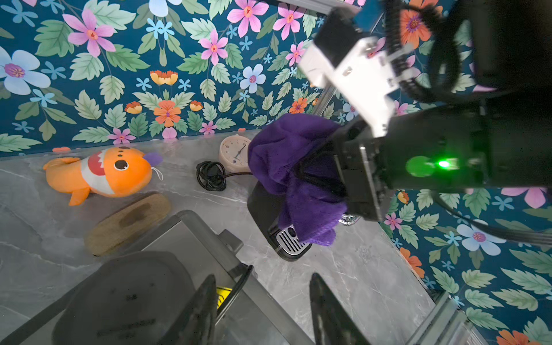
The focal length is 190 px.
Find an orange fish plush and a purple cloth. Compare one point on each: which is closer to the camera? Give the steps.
Orange fish plush: at (112, 174), depth ≈ 38.6 cm
Purple cloth: at (313, 210), depth ≈ 19.8 cm
Comparison: 19.8 < 38.6
Answer: purple cloth
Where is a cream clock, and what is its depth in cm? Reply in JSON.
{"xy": [234, 145], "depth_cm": 62.2}
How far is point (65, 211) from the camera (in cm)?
40.3
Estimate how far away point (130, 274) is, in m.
0.123
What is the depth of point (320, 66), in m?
0.153
